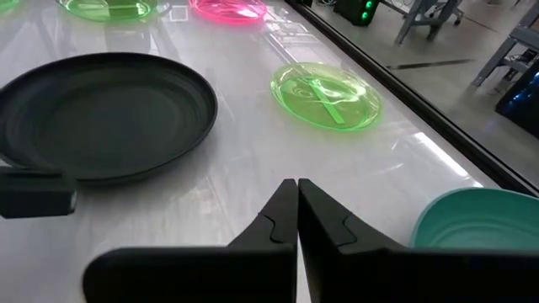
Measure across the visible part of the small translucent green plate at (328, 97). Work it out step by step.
True span ≈ 16.4 cm
Opposite edges: (272, 79), (382, 114)
Span in the image = √((382 - 272)² + (114 - 79)²) = 115 px
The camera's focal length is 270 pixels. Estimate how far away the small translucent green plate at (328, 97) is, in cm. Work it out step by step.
Depth = focal length × true span / span in the image = 270 × 16.4 / 115 = 38.5 cm
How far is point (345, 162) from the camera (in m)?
0.31
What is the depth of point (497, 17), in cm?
386.7
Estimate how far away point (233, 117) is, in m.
0.33
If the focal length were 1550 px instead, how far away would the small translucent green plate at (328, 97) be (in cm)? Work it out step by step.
Depth = focal length × true span / span in the image = 1550 × 16.4 / 115 = 221.0 cm
